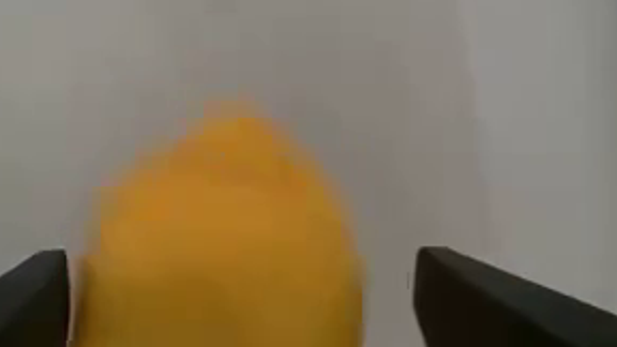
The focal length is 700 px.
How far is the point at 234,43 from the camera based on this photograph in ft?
0.485

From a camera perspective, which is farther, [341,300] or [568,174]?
[568,174]

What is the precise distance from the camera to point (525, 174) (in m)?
0.166

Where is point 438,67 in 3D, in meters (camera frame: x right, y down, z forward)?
(0.027, -0.023, 0.160)

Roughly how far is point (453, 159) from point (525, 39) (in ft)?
0.103

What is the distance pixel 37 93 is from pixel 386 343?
3.69 inches

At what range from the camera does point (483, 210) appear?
0.164 meters

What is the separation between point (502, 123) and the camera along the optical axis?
16.5 centimetres

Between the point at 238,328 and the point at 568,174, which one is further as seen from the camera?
the point at 568,174

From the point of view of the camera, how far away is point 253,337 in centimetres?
10.1

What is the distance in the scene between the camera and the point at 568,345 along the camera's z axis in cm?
7.7

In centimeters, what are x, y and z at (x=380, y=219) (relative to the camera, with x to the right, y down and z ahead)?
(1.5, 1.0, 15.8)

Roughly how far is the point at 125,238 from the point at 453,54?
0.093m

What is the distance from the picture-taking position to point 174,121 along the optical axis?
0.474 ft

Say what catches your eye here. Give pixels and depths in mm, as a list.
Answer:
- yellow-orange fruit [215, 337]: 100 mm

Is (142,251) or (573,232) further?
(573,232)

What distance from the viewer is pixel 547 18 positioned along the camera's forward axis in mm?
167

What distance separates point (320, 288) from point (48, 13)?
0.268ft
